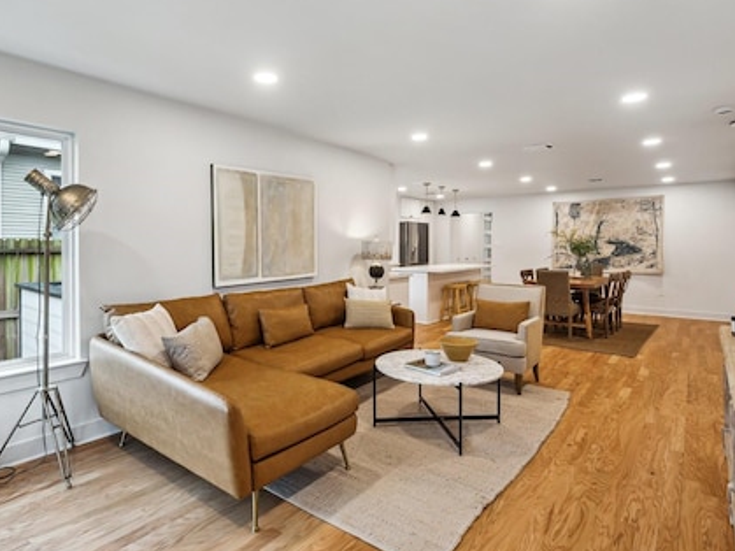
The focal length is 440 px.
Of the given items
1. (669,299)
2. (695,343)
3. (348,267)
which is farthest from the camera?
(669,299)

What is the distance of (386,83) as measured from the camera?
10.3ft

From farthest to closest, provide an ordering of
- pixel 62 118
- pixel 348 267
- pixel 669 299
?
pixel 669 299, pixel 348 267, pixel 62 118

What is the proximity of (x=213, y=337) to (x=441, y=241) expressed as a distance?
8617mm

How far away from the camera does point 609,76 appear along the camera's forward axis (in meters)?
3.10

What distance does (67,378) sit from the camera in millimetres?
2813

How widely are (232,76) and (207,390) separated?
210cm

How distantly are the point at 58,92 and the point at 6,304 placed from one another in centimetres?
147

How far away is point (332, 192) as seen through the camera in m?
5.07

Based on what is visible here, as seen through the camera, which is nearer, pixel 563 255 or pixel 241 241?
pixel 241 241

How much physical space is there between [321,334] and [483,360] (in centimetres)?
149

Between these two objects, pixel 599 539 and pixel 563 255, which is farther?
pixel 563 255

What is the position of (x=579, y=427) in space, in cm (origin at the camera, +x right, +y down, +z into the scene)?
(152, 110, 342)

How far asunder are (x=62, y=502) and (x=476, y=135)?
180 inches

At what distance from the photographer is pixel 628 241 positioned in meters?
8.84

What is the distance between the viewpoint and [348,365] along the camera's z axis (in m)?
3.66

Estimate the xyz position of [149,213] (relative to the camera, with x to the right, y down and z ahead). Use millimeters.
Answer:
(-1683, -483, 3248)

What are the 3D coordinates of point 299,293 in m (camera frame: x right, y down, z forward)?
(-0.68, 0.17, 4.20)

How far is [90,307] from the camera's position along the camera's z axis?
115 inches

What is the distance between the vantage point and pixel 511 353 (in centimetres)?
399

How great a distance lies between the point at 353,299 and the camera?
4.50 meters

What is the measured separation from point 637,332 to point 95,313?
23.5 feet
